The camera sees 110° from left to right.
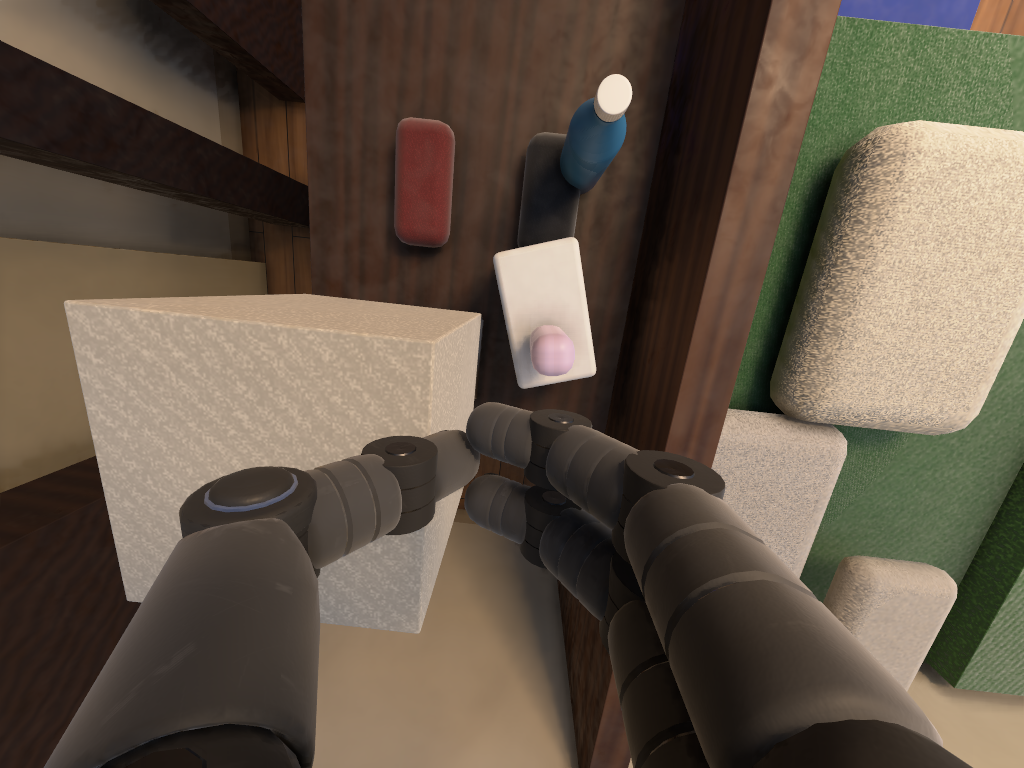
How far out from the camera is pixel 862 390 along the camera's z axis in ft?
2.213

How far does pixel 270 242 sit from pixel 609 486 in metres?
1.535

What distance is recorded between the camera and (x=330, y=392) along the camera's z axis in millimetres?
200

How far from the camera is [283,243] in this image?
1.250m

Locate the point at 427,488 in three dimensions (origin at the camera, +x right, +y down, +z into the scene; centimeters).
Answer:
(-2.7, 3.4, 11.7)

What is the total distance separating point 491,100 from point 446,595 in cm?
120.7

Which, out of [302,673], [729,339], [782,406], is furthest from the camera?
[782,406]

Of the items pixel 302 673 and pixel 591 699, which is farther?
pixel 591 699

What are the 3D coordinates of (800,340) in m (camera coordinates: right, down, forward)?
(0.565, -0.085, 0.705)

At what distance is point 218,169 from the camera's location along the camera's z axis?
2.663ft

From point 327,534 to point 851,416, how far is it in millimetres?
929

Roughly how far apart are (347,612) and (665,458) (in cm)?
24.6

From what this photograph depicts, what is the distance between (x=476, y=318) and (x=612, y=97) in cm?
24.9

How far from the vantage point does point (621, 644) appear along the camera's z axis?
8.3 centimetres

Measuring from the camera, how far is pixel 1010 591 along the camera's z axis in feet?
2.779

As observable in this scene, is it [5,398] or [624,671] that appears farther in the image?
[5,398]

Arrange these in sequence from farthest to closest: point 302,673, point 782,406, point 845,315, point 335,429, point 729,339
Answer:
point 782,406
point 845,315
point 729,339
point 335,429
point 302,673

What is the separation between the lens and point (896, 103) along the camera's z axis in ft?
2.211

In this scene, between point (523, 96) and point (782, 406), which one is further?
point (782, 406)

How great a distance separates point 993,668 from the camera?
90.6 centimetres

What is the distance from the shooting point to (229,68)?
1.095 metres

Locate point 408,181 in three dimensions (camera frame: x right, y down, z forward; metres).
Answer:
(-0.156, -0.306, 0.543)

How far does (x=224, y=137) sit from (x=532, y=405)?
4.232ft
